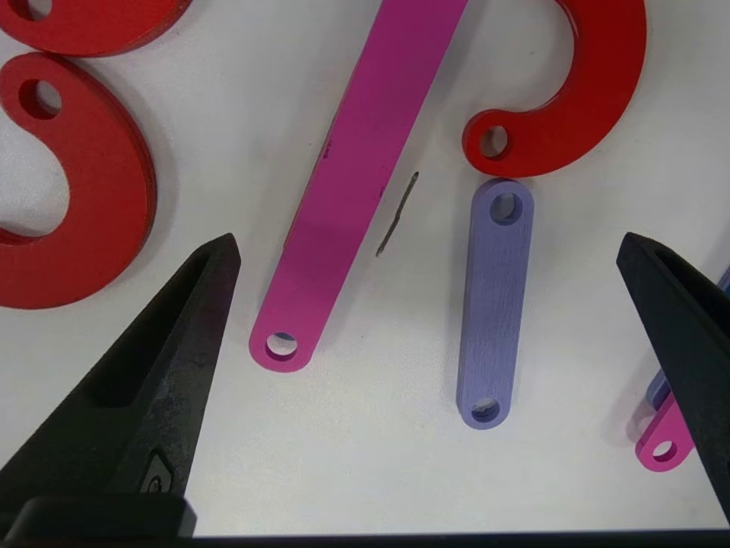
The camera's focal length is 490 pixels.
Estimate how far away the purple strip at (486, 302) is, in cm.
16.1
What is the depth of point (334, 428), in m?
0.174
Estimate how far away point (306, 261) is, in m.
0.144
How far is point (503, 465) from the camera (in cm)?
18.8
